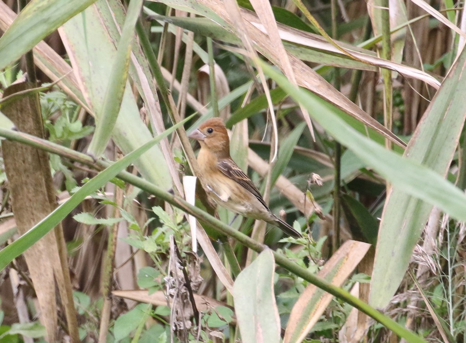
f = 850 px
- Compare the depth of the dry brown leaf seen at (164, 302) and the green grass blade seen at (286, 151). Which is farther?
- the green grass blade
- Based on this photo, what's the distance between the dry brown leaf seen at (164, 302) and the green grass blade seen at (286, 151) (cm)? Round it.
- about 22 cm
- Depth estimate for the spot at pixel (94, 71), please. I need it in cm. Round it.
- about 66 cm
- What's the depth to the spot at pixel (23, 171) (cm)? Round it.
- about 70 cm
